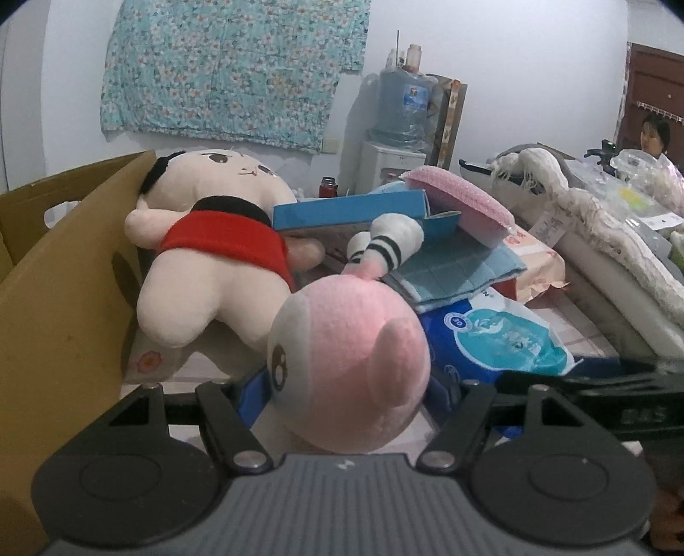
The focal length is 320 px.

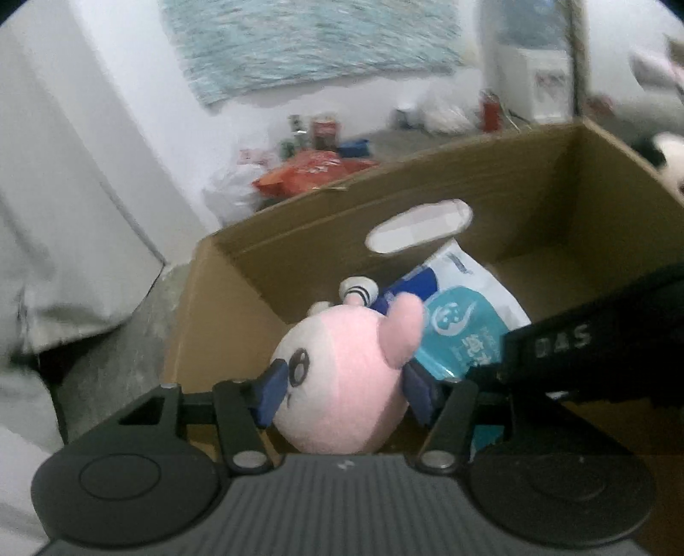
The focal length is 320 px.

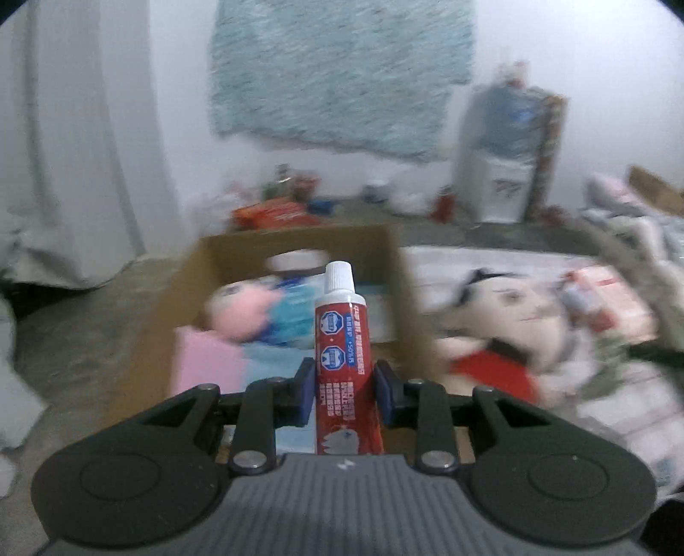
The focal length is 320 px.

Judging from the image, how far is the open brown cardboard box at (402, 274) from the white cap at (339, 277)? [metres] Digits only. 0.211
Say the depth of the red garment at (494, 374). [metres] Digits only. 0.262
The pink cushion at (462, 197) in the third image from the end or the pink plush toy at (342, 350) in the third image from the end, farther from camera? pink cushion
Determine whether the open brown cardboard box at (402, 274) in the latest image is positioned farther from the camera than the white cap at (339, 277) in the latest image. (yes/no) yes
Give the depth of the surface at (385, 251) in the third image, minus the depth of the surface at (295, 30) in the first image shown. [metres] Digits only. -0.692
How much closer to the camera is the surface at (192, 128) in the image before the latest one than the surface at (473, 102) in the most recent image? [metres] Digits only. 0.311
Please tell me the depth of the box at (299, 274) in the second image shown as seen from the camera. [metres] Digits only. 0.249
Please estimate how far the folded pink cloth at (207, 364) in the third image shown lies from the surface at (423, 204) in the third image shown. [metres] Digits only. 1.476
